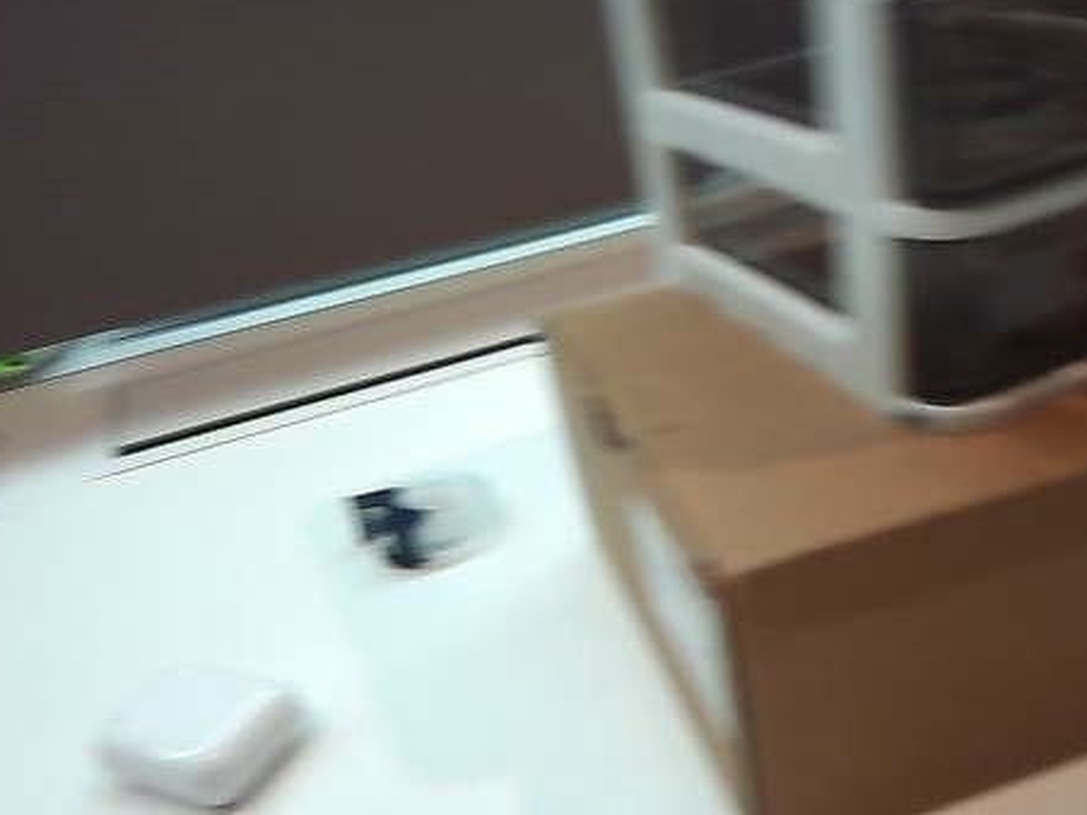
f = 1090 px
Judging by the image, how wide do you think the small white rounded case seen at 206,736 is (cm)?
5.1
